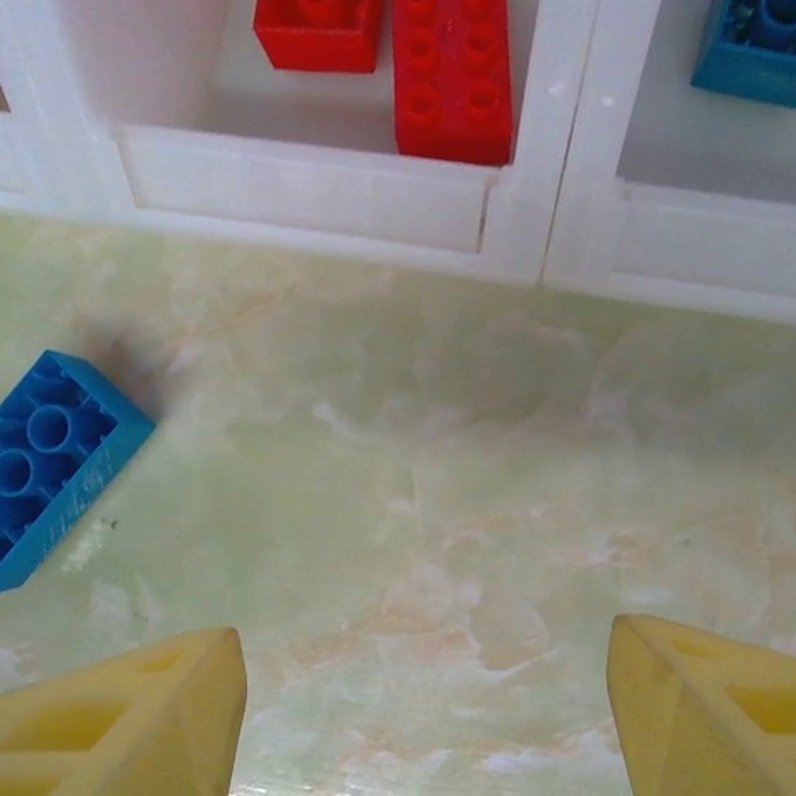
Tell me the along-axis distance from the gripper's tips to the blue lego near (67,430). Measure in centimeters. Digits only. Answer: 9.5
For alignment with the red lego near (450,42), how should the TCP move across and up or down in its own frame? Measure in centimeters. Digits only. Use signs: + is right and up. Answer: 0.8, 8.7
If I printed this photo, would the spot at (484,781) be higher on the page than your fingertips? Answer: no
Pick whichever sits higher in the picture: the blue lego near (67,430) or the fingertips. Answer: the blue lego near (67,430)
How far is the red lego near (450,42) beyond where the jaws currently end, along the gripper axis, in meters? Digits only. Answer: 0.129
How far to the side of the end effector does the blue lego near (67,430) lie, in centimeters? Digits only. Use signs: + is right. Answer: -10.1
